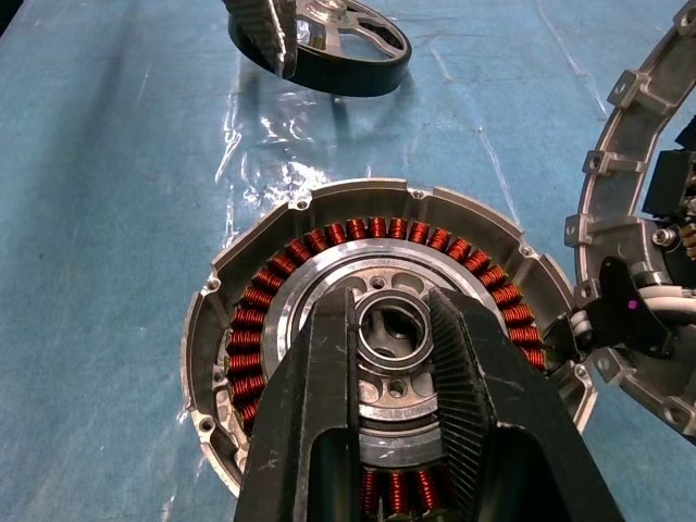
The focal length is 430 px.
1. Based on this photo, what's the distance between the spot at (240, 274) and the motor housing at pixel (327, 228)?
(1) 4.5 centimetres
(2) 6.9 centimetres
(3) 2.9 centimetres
3
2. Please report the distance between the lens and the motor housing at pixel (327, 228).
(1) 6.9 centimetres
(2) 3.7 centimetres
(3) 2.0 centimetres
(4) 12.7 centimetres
4
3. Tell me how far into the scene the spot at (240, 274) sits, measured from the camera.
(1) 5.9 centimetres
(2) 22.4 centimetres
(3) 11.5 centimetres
3
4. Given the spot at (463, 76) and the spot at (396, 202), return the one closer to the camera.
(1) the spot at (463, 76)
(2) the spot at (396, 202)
2
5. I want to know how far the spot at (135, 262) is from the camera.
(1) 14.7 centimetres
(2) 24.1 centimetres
1
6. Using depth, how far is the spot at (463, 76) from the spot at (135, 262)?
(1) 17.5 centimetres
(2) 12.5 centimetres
1
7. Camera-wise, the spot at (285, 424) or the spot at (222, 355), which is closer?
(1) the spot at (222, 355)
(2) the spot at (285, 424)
2
